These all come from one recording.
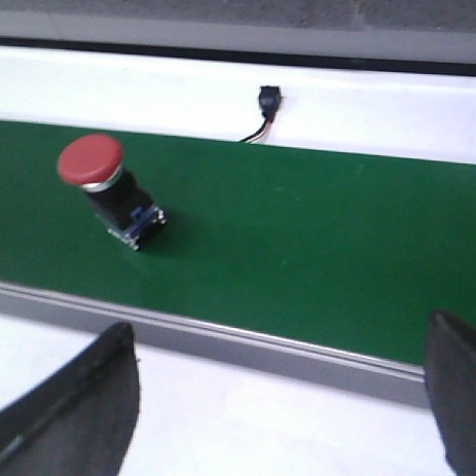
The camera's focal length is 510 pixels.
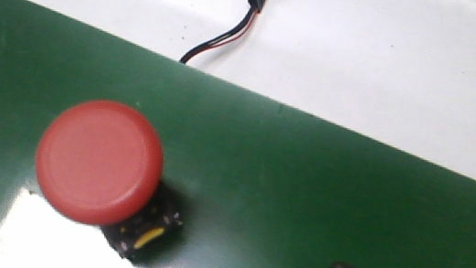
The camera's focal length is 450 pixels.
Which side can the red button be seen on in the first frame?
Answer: Left
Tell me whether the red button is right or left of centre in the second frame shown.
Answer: Left
